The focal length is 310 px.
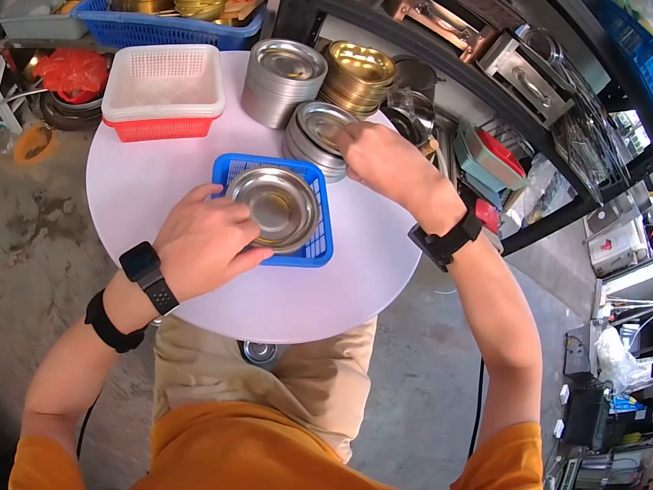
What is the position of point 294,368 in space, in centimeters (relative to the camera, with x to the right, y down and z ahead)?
(-5.7, 24.6, 58.6)

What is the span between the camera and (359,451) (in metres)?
0.98

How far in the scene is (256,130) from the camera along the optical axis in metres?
0.47

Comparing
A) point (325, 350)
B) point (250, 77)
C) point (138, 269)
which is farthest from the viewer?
point (325, 350)

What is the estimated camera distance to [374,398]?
1.08 m

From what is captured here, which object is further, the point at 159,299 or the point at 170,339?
the point at 170,339

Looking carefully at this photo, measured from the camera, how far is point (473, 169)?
3.443 feet

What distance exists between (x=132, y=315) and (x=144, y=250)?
2.36 inches

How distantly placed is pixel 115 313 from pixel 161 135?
288 mm

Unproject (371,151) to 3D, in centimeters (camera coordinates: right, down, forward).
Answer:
(5.2, -10.1, 32.6)

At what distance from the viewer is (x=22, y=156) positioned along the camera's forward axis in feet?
2.87

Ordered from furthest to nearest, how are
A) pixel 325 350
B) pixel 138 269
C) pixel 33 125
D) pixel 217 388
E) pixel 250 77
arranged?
pixel 33 125, pixel 325 350, pixel 217 388, pixel 250 77, pixel 138 269

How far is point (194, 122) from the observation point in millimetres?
388

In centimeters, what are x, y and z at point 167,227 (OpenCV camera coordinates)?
(-14.8, -1.7, 26.4)

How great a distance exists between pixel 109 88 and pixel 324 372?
0.59 metres

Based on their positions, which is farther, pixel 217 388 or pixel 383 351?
pixel 383 351

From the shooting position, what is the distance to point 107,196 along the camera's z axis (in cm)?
34.4

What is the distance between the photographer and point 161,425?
0.41 metres

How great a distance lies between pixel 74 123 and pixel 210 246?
1264mm

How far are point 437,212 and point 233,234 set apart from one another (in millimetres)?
207

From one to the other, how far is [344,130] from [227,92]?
26.0 centimetres

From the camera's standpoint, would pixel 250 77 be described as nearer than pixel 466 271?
No

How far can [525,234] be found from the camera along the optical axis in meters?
1.12
